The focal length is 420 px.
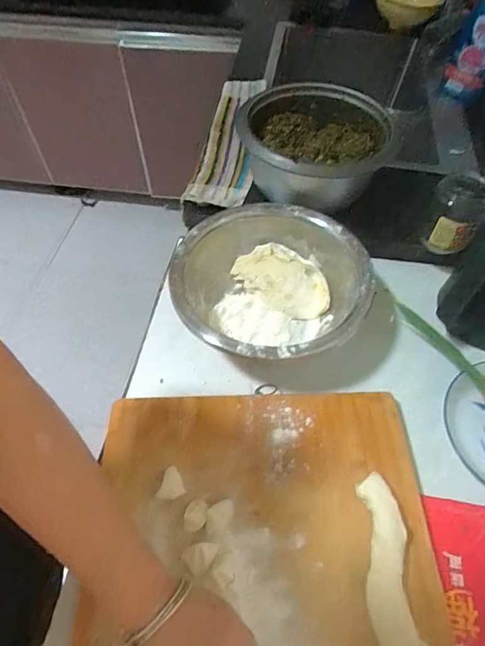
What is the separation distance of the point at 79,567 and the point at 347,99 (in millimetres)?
762

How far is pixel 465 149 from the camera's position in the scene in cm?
80.4

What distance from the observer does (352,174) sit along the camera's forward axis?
0.605 m

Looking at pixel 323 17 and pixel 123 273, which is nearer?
pixel 323 17

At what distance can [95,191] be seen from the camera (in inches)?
73.74

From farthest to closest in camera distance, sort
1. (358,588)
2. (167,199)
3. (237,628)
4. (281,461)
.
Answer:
(167,199), (281,461), (358,588), (237,628)

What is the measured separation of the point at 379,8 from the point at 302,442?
1.100 meters

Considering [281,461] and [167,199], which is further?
[167,199]

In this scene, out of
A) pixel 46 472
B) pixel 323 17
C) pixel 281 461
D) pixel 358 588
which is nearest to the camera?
pixel 46 472

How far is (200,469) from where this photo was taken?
0.503m

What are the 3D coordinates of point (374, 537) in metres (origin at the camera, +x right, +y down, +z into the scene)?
(0.141, 0.230, 0.454)

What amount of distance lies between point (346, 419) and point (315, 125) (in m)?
0.516

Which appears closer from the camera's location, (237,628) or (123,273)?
(237,628)

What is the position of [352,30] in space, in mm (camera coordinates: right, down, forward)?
(288, -766, 1110)

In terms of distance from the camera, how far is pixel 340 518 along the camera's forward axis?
0.472m

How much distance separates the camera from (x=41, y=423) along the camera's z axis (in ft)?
1.034

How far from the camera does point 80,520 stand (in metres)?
0.338

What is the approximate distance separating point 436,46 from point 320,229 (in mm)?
755

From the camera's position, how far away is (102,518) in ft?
1.138

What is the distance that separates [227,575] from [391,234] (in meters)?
0.537

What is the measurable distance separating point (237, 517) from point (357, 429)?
180 millimetres

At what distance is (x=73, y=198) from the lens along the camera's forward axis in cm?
192.1

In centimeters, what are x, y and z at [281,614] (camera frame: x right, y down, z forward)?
(3.9, 29.1, 42.4)
